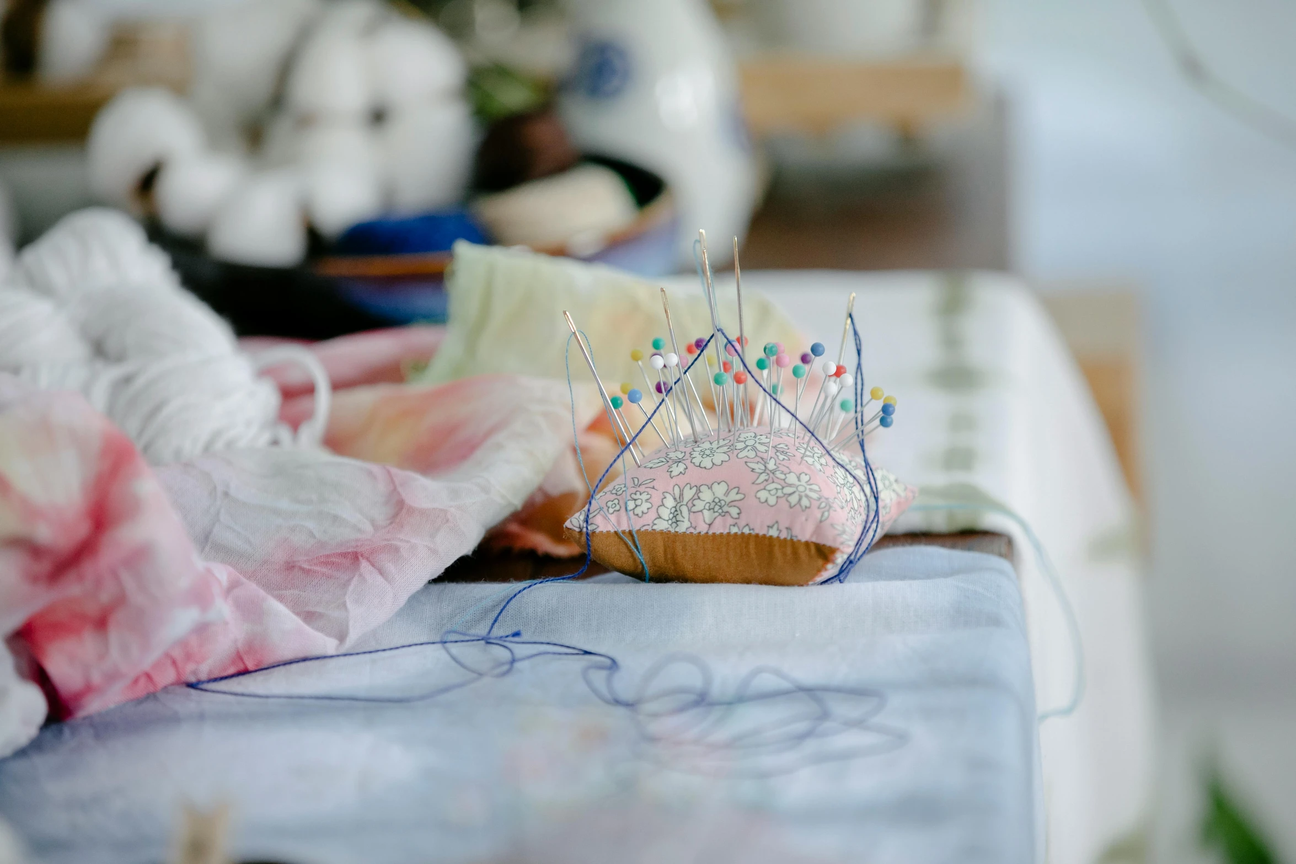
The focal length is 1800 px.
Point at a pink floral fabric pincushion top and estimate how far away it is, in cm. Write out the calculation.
Position in the image: (739, 512)
Endpoints: (565, 527), (915, 494)
Size in pixels = √((915 - 565)² + (527 - 494)²) = 352 px
Physical size ≈ 10.0 cm
Distance from the camera = focal length · physical size / size in pixels = 1800 · 10.0 / 352 = 51.1 cm
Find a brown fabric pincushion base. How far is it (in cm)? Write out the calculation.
Position in the image: (712, 556)
Endpoints: (567, 535), (828, 561)
Size in pixels = √((828 - 567)² + (561 - 535)²) = 262 px
Physical size ≈ 7.5 cm
Distance from the camera = focal length · physical size / size in pixels = 1800 · 7.5 / 262 = 51.5 cm
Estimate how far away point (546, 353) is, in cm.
63.2
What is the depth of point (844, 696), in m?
0.471
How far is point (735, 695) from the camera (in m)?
0.472
